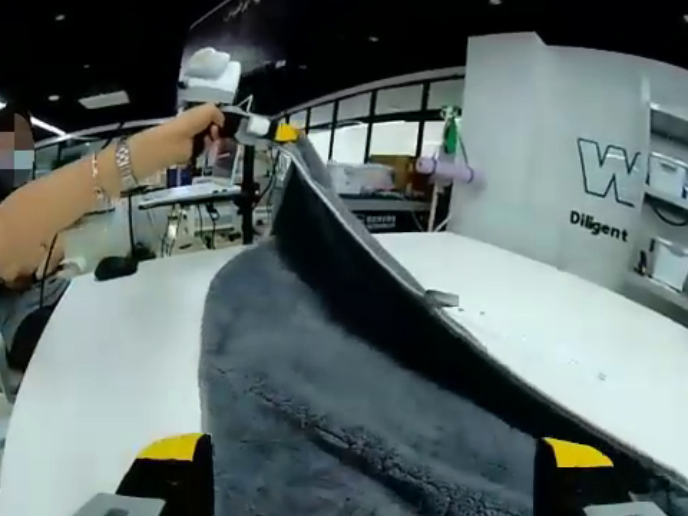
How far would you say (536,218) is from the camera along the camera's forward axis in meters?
2.131

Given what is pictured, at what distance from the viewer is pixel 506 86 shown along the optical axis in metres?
2.091

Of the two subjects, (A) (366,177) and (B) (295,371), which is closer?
(B) (295,371)

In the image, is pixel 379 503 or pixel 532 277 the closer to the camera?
pixel 379 503

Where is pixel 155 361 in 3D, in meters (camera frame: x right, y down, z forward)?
(-0.193, 0.096, 0.249)

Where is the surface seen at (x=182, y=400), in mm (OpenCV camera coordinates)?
(-138, 113, 207)

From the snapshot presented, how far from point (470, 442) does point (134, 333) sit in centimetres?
37.0

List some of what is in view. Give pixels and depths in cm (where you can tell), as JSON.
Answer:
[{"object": "towel", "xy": [346, 417], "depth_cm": 19.7}, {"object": "table", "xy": [99, 359]}]

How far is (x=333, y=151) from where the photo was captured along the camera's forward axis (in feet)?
16.335

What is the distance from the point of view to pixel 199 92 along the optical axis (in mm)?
281

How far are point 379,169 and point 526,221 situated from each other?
1327mm

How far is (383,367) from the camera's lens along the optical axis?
0.258 metres

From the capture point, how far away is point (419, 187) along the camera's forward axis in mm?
2635

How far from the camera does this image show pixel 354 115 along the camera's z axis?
453.8 cm

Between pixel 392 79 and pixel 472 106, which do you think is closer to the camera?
pixel 472 106

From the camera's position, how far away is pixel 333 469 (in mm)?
154

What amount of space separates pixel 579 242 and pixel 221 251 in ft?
8.116

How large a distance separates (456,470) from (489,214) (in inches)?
101.91
